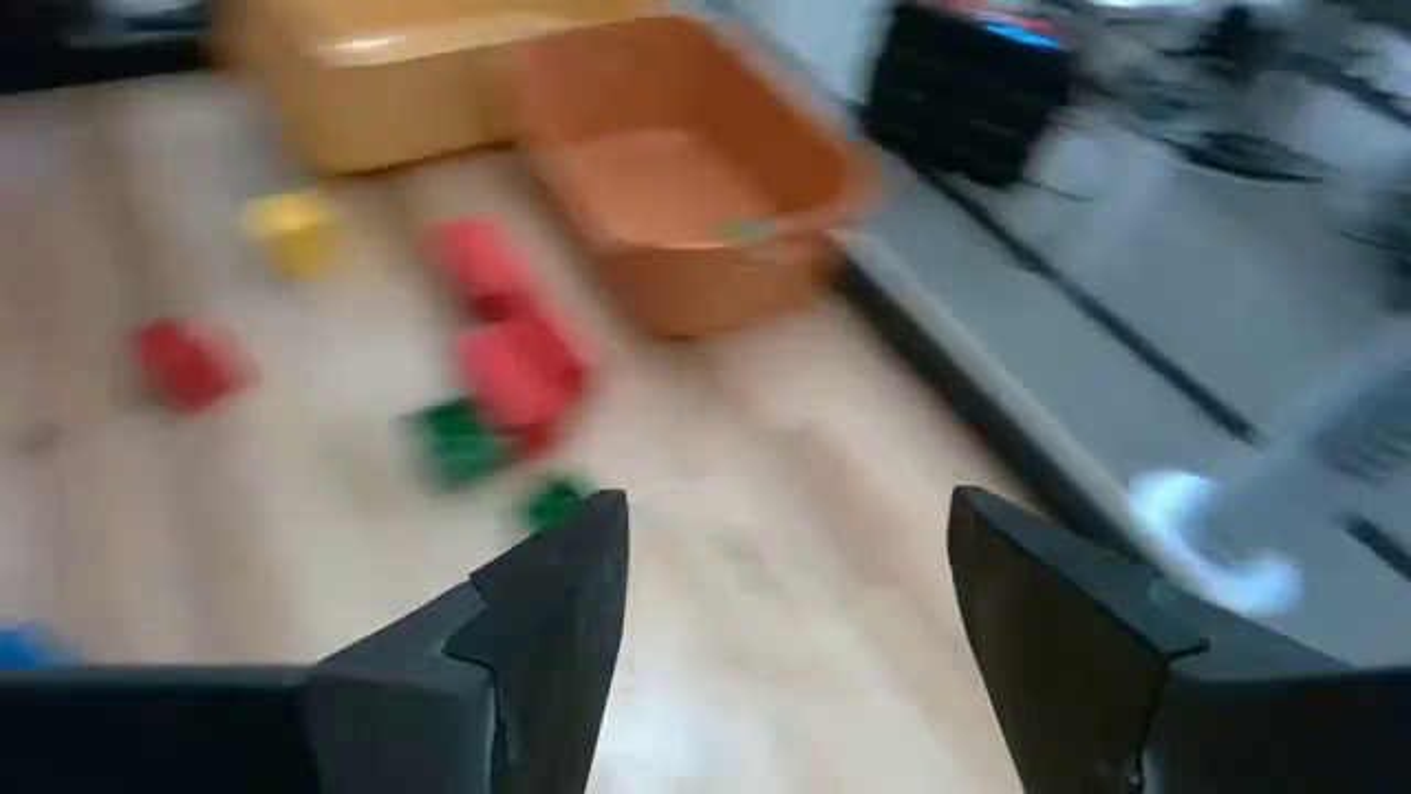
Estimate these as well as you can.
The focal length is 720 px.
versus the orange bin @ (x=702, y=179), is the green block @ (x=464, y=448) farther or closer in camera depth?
Closer.
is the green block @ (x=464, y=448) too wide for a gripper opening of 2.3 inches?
Nope.
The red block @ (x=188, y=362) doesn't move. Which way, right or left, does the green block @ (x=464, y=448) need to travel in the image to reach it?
Left.
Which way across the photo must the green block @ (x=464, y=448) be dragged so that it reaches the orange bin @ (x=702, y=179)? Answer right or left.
Right.
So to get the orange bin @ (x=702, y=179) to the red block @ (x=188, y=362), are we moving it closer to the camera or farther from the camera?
Closer.
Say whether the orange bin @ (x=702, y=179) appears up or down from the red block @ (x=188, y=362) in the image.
Up.
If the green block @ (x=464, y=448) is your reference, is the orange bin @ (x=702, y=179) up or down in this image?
Up.
